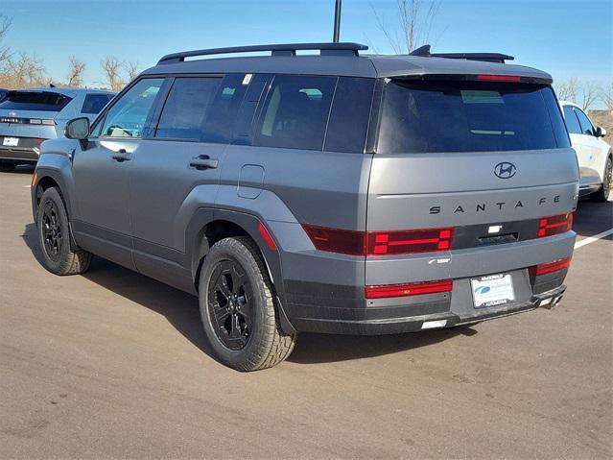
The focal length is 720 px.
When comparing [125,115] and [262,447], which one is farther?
[125,115]

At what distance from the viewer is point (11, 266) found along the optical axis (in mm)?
7014

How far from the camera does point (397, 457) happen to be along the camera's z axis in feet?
11.2

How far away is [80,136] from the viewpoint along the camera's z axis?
6.08 metres

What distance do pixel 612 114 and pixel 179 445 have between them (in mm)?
28639

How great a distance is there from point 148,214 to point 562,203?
9.45 ft

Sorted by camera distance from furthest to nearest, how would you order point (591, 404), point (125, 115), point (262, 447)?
1. point (125, 115)
2. point (591, 404)
3. point (262, 447)

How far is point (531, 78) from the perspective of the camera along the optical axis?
4.49 m

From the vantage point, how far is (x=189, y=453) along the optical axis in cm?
342

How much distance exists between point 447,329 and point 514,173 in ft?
5.45

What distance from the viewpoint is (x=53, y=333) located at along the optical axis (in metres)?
5.07

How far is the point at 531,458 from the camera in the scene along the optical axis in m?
3.47

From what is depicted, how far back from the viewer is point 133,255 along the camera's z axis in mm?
5534

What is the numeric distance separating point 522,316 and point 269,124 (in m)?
2.83

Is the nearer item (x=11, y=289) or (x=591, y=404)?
(x=591, y=404)

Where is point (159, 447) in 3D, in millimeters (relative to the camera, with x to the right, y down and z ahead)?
(-710, 1053, 3462)

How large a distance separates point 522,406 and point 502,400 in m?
0.12

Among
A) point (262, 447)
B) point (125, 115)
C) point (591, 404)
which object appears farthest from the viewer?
point (125, 115)

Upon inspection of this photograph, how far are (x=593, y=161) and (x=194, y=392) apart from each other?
397 inches

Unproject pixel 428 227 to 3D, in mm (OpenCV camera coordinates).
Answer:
(655, -15, 3850)

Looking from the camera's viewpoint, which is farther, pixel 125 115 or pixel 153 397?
pixel 125 115

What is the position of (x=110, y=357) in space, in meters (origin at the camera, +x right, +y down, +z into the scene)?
(-1.27, 0.83, 4.65)

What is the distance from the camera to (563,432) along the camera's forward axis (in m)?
3.76
